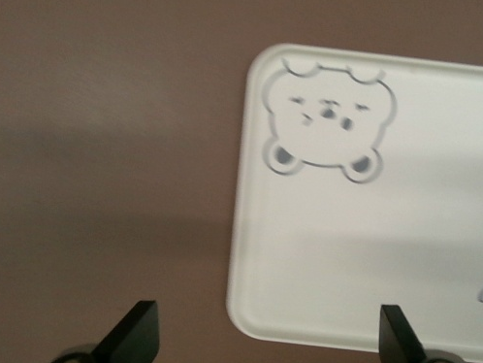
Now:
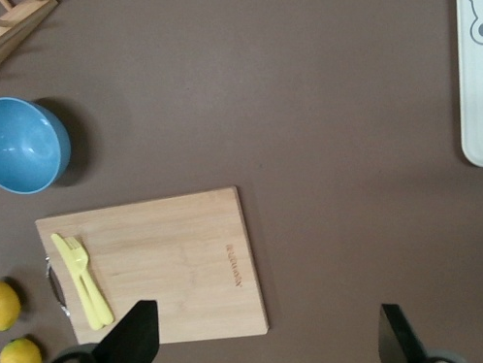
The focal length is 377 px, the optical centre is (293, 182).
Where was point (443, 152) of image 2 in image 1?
[208, 304]
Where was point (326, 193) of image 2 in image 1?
[40, 323]
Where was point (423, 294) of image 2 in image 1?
out of view
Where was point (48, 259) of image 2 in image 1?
out of view
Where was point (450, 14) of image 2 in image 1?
[242, 122]
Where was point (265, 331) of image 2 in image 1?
out of view
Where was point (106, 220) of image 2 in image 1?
out of view
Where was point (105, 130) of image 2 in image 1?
out of view
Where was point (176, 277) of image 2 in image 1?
out of view
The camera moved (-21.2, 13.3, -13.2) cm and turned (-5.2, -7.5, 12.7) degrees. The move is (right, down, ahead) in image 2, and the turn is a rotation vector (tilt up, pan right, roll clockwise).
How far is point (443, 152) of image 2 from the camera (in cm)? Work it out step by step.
Same point in image 1: (208, 304)
Lens distortion: small
Without the rotation = (208, 304) rotated by (5.2, 7.5, -12.7) degrees = (284, 275)
Disparity in x = 284 − 443 = -159 px
Pixels from centre = 284 − 293 = -9 px
Depth = (focal length × move right − pixels from centre × move ahead) / disparity = (377 × (-21.2) − (-9) × (-13.2)) / (-159) = (-7992.4 − 118.8) / (-159) = -8111.2 / (-159) = 51.0 cm
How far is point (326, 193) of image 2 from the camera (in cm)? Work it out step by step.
Same point in image 1: (40, 323)
Lens distortion: small
Without the rotation = (40, 323) rotated by (5.2, 7.5, -12.7) degrees = (142, 319)
Disparity in x = 142 − 326 = -184 px
Pixels from centre = 142 − 293 = -151 px
Depth = (focal length × move right − pixels from centre × move ahead) / disparity = (377 × (-21.2) − (-151) × (-13.2)) / (-184) = (-7992.4 − 1993.2) / (-184) = -9985.6 / (-184) = 54.3 cm
